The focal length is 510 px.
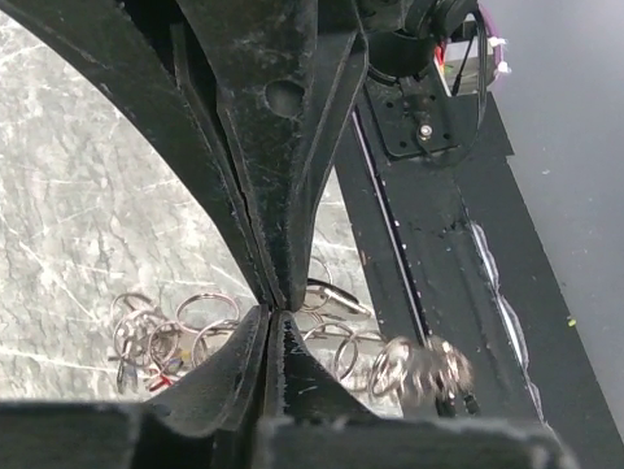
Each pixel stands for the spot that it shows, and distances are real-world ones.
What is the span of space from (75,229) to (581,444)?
42.5 centimetres

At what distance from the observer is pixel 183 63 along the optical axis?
0.288ft

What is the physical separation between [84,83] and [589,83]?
464mm

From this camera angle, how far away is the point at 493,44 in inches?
19.35

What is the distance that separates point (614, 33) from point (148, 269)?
49.5 centimetres

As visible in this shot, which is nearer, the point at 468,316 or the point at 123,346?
the point at 123,346

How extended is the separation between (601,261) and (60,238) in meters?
0.44

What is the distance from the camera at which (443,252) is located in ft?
1.38

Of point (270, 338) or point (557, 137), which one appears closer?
point (270, 338)

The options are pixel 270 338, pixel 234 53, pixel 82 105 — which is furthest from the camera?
pixel 82 105

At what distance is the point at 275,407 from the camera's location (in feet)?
0.26

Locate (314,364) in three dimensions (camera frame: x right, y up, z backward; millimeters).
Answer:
(1, -26, -101)

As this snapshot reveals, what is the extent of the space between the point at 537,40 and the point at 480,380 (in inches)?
13.01

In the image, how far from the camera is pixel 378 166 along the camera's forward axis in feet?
1.45

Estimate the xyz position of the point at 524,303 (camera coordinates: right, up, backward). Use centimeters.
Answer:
(17.0, -5.5, -40.9)

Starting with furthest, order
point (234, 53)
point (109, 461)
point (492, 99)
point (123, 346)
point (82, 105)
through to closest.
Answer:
point (492, 99)
point (82, 105)
point (123, 346)
point (234, 53)
point (109, 461)

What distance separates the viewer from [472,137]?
0.46 meters

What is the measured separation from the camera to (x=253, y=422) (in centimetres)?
7.5

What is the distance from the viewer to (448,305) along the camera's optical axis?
0.41 meters

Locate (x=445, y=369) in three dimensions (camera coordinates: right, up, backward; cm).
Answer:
(10.2, -10.3, -38.7)

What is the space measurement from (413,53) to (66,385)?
37.8 centimetres

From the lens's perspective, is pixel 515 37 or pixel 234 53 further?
pixel 515 37

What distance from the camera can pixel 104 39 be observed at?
8.0 cm
